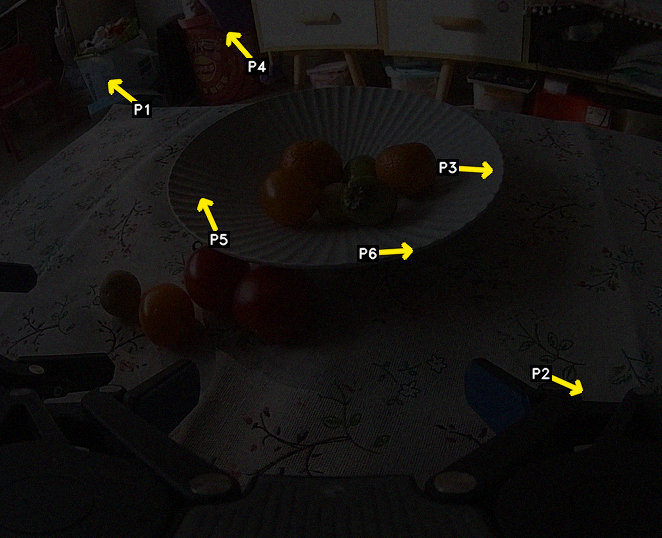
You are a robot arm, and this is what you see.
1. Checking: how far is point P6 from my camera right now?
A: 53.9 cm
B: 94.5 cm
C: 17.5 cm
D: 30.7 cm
C: 17.5 cm
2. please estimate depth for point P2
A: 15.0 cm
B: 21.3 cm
A: 15.0 cm
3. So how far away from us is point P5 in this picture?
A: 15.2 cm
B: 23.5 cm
B: 23.5 cm
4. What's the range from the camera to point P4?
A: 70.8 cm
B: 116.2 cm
B: 116.2 cm
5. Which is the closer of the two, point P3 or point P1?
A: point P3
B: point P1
A: point P3
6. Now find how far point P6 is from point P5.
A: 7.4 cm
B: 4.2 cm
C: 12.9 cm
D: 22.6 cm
C: 12.9 cm
